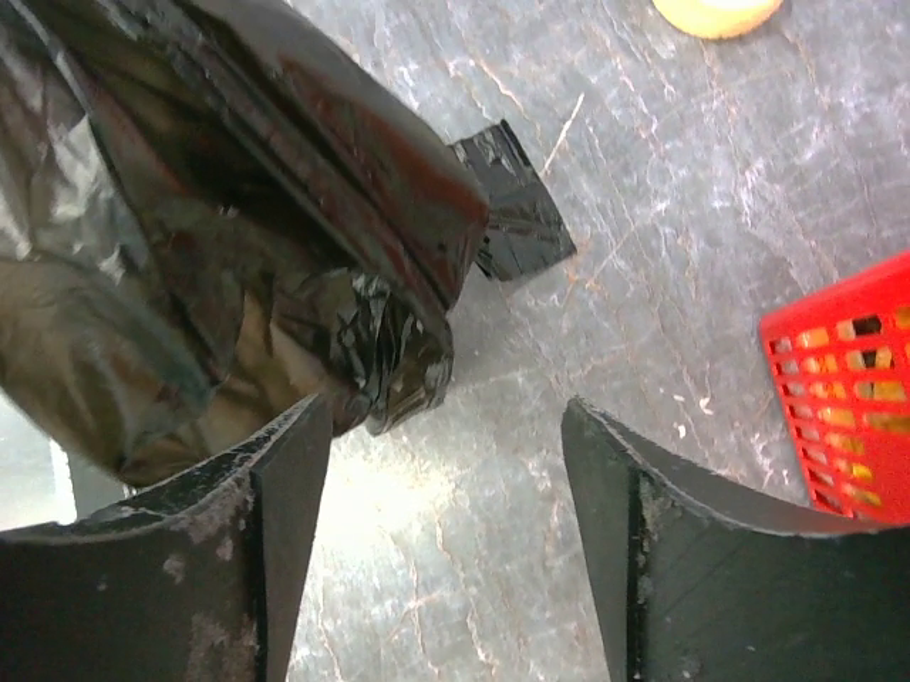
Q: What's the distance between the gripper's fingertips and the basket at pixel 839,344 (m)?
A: 0.232 m
